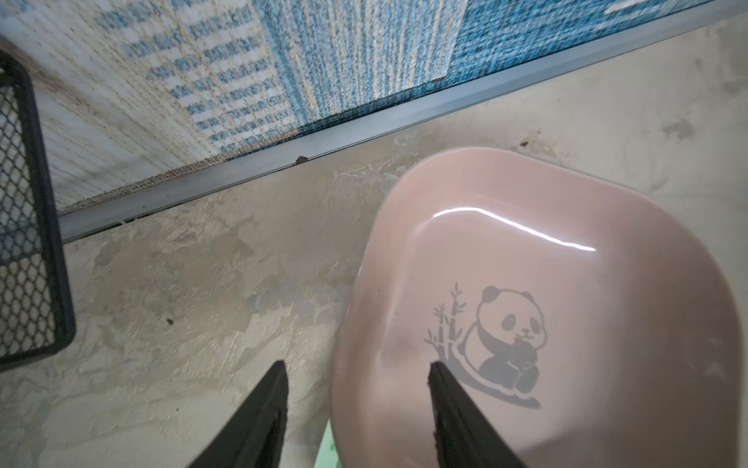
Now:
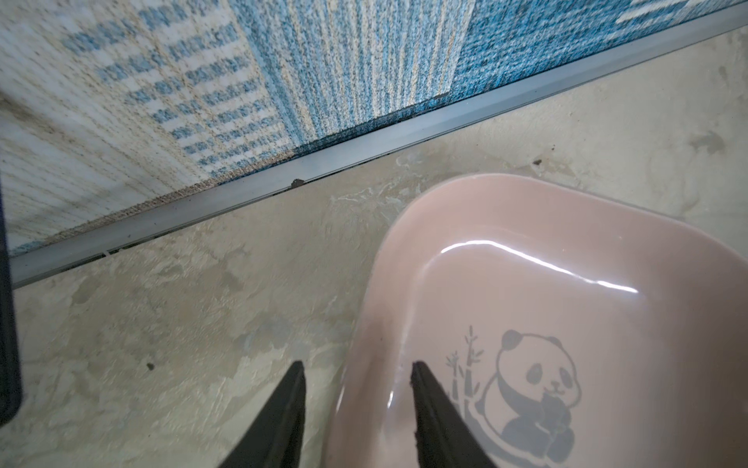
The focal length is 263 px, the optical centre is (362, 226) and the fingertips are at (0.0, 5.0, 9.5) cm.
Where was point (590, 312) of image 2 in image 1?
[559, 270]
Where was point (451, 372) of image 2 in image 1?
[438, 320]
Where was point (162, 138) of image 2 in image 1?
[178, 113]
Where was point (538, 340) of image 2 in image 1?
[514, 294]
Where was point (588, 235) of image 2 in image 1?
[560, 206]
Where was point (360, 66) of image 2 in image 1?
[362, 49]
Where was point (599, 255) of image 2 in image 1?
[569, 221]
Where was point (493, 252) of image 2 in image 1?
[478, 218]
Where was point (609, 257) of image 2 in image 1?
[578, 225]
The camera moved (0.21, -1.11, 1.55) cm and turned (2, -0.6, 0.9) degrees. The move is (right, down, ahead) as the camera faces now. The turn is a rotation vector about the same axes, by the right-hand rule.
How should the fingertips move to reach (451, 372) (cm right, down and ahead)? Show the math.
Same point in image 1: (438, 320)
Lens distortion: small
Without the rotation = (438, 320) rotated by (-2, 0.6, -0.9) degrees = (444, 330)
Disparity in y = 330 - 372 = -42 px
Pixels from centre = 330 - 226 = 104 px
Depth = (focal length * move down - pixels from centre * move ahead) / disparity = (263 * (-1.11) - 104 * 1.55) / (-42) = (-291.93 - 161.2) / (-42) = -453.13 / (-42) = 10.8 cm
Right of the camera ≈ 3.7 cm
Down from the camera ≈ 5.6 cm
Offset = (right, down, depth) - fingertips = (3.7, 5.6, 10.8) - (0.0, 5.0, 9.5) = (3.7, 0.6, 1.3) cm
Between the fingers? maybe
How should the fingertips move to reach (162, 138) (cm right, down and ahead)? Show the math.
Same point in image 1: (178, 113)
Lens distortion: small
Without the rotation = (178, 113) rotated by (-2, 0.6, -0.9) degrees = (183, 127)
Disparity in x = 183 - 162 = 21 px
Pixels from centre = 183 - 362 = -179 px
Depth = (focal length * move right - pixels from centre * move ahead) / disparity = (263 * 0.21 - (-179) * 1.55) / 21 = (55.23 - (-277.45)) / 21 = 332.68 / 21 = 15.8 cm
Right of the camera ≈ -12.0 cm
Down from the camera ≈ -5.0 cm
Offset = (right, down, depth) - fingertips = (-12.0, -5.0, 15.8) - (0.0, 5.0, 9.5) = (-12.0, -10.0, 6.3) cm
Between the fingers? no
